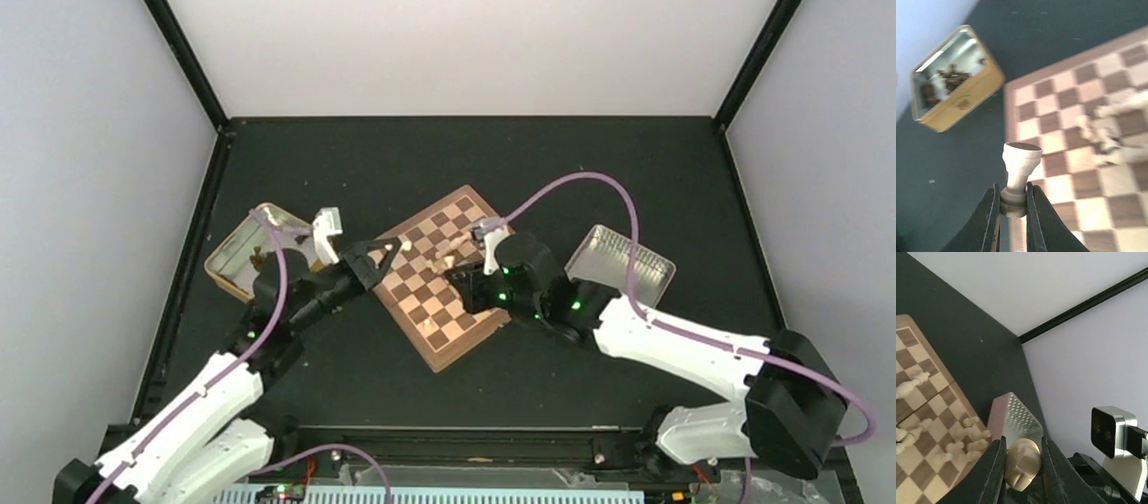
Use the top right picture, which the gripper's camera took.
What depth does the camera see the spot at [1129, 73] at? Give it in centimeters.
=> 26.2 centimeters
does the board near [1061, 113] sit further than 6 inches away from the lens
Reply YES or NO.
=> YES
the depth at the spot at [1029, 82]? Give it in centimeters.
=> 33.2 centimeters
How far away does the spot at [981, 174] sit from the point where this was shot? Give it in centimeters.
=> 32.6 centimeters
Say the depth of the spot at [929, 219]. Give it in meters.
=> 0.336 meters
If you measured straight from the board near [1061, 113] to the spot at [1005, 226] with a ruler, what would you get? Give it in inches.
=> 6.6 inches
